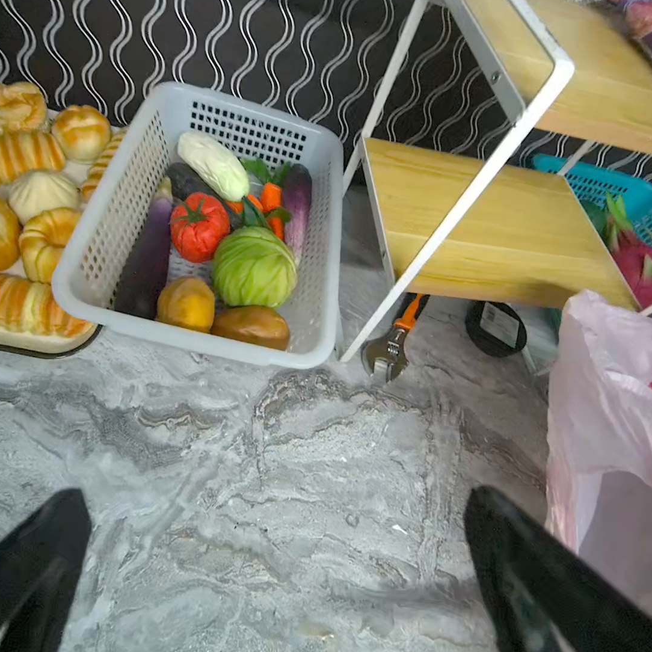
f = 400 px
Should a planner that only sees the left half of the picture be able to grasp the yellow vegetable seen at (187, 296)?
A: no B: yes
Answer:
B
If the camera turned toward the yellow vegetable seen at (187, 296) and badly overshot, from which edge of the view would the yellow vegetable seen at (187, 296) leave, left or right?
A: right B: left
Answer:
A
